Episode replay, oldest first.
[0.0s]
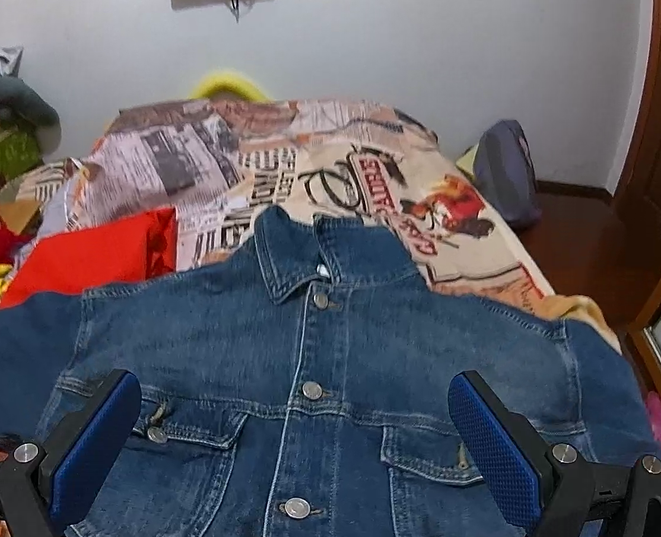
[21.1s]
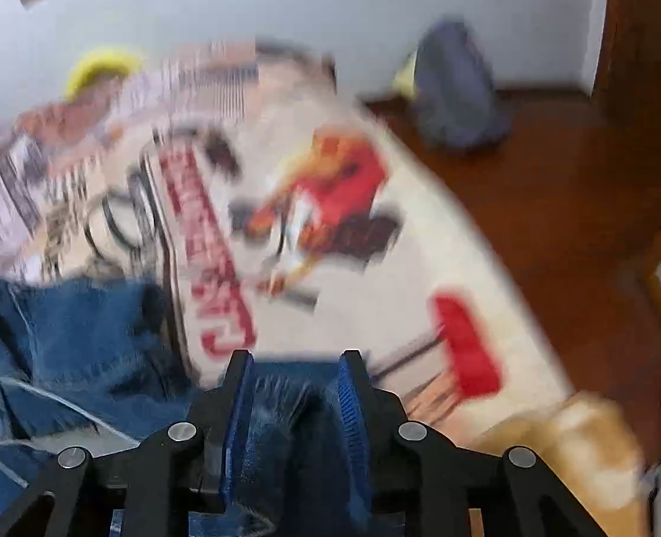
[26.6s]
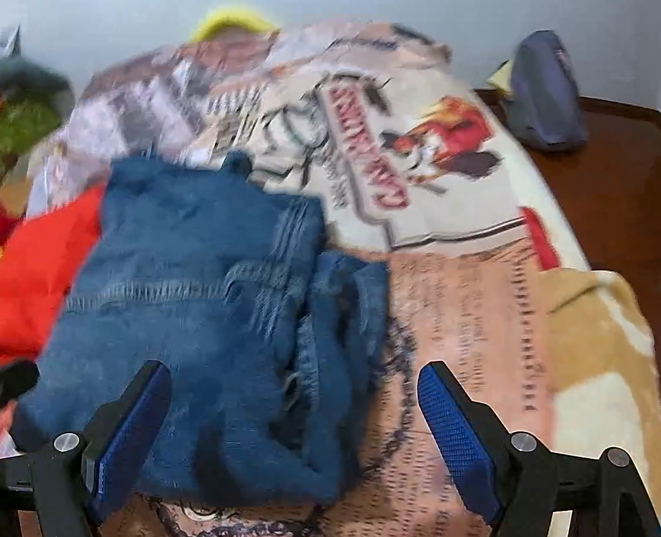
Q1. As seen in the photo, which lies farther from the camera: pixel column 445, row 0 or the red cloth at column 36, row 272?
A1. Pixel column 445, row 0 is farther.

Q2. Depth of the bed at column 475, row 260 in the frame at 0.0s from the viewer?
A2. Depth: 478 millimeters.

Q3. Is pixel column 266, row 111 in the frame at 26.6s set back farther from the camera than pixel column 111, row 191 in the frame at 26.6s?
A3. yep

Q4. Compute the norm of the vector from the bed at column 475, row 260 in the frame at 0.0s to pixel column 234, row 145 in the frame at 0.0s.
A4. 499 millimeters or so.

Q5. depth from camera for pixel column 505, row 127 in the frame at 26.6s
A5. It's roughly 1245 millimeters from the lens.

